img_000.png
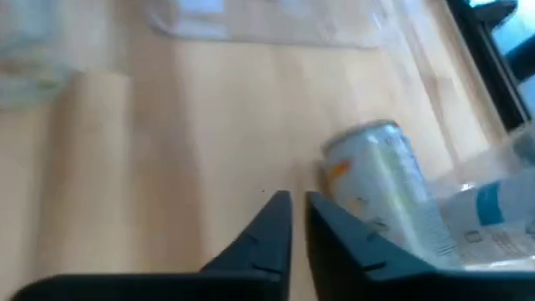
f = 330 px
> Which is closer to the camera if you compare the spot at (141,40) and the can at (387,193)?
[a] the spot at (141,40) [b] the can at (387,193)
b
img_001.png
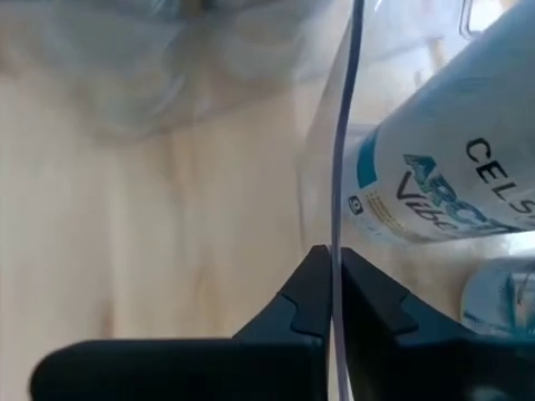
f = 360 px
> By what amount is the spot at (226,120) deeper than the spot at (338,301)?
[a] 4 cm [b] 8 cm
b
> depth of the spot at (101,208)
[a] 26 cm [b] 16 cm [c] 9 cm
b
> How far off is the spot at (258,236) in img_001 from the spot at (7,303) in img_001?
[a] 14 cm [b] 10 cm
b
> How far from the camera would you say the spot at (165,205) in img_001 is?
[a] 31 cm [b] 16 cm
b
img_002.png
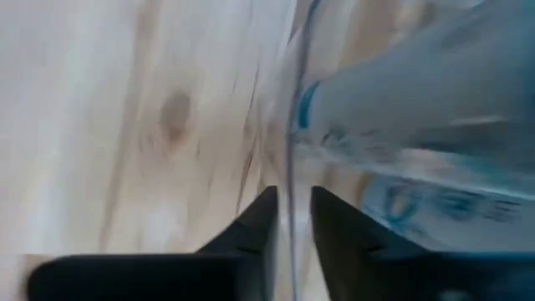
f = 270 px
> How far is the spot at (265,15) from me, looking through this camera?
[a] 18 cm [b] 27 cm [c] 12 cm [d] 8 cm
a
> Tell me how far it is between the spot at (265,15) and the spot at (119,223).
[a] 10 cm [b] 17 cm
b
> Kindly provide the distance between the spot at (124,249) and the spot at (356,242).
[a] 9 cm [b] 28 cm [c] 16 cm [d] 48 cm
c
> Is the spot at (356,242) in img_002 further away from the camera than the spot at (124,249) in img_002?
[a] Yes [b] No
b
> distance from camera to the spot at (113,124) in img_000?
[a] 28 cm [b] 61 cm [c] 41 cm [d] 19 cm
d
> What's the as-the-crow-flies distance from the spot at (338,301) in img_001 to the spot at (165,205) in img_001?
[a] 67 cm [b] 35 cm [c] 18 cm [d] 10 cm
d
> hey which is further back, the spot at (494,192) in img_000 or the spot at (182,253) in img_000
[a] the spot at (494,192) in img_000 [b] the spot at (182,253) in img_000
a
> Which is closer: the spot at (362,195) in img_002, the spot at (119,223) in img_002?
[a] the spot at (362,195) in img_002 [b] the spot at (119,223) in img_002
b
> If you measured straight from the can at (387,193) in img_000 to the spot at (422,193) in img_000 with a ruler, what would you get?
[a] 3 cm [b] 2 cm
b
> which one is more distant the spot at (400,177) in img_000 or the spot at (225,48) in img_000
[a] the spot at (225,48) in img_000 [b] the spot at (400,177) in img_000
a
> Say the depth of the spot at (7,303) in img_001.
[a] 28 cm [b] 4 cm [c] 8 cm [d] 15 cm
d
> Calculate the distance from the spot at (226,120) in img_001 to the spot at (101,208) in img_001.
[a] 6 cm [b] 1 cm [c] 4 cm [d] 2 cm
a
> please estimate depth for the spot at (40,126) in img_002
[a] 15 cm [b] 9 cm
a
